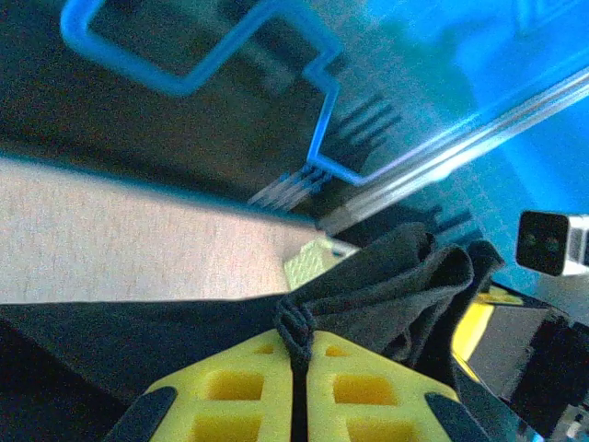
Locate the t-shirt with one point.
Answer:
(396,276)

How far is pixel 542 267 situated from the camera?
23.7cm

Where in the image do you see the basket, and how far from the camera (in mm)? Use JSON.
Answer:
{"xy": [313, 262], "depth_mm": 597}

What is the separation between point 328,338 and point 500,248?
0.722 m

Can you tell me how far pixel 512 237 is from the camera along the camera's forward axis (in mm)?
682

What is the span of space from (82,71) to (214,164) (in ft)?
0.726

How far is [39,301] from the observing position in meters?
0.309

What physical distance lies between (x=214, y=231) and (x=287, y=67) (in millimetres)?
263

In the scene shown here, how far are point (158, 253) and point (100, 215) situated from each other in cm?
7.9

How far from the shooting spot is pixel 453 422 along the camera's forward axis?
0.055 meters

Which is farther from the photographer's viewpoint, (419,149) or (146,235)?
(419,149)

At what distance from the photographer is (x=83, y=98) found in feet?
1.106

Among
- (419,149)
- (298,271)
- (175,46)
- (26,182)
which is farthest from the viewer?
(419,149)

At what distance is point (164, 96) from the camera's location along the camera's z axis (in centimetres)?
36.9

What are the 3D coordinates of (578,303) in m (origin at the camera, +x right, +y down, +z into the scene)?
(0.181, 0.053, 0.225)

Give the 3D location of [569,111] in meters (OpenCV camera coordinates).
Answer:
(0.499, -0.197, 0.643)

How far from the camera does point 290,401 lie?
0.061 metres

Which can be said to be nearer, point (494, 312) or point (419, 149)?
point (494, 312)

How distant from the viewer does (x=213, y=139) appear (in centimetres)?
46.1
